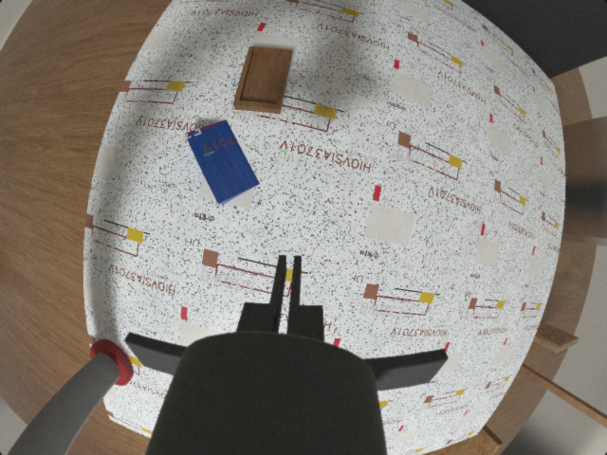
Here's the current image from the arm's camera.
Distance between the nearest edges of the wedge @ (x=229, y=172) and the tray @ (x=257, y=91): 1.7 cm
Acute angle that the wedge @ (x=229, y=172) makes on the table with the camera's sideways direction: 62°
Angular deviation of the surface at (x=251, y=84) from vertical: 90°
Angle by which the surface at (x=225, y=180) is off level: 27°
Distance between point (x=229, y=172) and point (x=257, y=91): 11.3 cm
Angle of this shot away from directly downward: 7°
